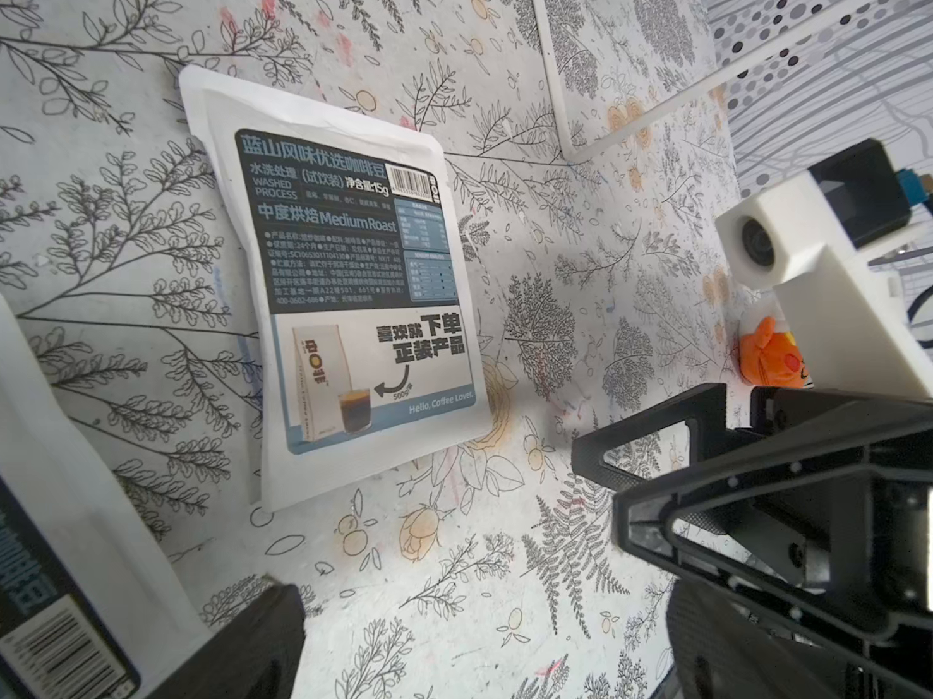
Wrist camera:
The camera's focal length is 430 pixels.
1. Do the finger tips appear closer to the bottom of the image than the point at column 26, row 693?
No.
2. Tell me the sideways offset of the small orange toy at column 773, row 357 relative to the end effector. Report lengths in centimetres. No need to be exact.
Right 28 cm.
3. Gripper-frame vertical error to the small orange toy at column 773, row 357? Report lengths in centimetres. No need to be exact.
Down 10 cm.
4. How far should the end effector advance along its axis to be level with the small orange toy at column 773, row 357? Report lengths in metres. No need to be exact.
Roughly 0.30 m.
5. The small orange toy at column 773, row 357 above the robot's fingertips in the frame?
Yes.
